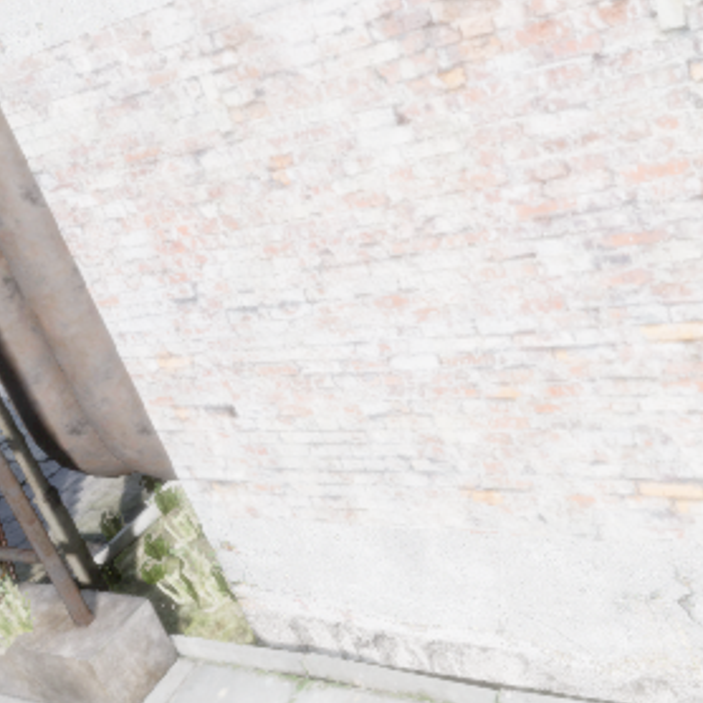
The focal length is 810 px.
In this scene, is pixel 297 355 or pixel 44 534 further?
pixel 44 534

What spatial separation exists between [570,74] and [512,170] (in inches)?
20.0

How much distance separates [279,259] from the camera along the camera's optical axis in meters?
4.40

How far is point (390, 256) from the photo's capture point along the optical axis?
4019 millimetres

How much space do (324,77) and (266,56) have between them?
32 cm

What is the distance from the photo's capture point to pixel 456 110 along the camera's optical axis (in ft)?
11.2

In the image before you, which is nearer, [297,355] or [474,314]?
[474,314]

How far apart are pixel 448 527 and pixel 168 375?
2.02 meters

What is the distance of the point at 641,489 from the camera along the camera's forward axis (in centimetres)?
399

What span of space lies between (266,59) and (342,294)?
1259 millimetres

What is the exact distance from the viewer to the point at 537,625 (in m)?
4.88

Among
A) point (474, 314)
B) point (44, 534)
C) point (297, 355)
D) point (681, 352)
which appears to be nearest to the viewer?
point (681, 352)

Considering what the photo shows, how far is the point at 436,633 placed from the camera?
538cm

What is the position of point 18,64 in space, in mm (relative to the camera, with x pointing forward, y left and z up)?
(4617, 1849, 1641)

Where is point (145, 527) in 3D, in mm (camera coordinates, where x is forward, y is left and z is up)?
(8580, 1974, -1663)

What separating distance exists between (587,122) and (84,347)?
4413mm

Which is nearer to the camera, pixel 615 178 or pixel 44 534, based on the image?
pixel 615 178

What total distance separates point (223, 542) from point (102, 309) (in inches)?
73.4

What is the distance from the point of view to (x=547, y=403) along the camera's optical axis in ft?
13.1

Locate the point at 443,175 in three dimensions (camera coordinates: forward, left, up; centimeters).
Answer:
(363, -43, 82)

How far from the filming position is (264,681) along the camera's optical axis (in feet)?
20.2

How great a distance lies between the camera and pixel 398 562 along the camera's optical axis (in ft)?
17.1

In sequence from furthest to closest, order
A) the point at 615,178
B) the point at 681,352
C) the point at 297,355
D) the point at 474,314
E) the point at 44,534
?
the point at 44,534
the point at 297,355
the point at 474,314
the point at 681,352
the point at 615,178
